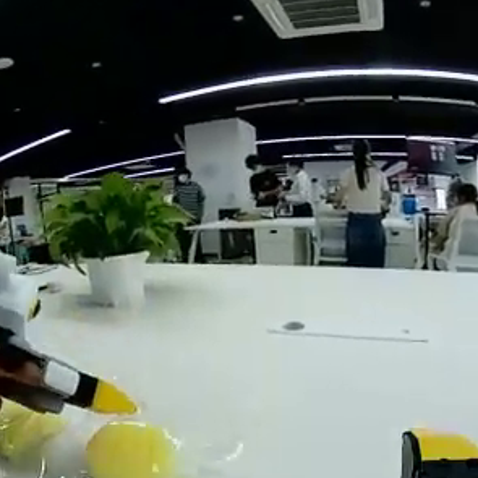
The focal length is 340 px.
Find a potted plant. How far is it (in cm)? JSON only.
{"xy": [109, 226], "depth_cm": 72.1}
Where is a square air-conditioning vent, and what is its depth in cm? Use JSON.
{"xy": [336, 10], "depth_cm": 175.7}
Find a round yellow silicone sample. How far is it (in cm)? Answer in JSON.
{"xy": [130, 456], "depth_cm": 24.3}
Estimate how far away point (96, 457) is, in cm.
24.6
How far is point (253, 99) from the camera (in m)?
4.779
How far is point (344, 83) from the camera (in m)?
3.909
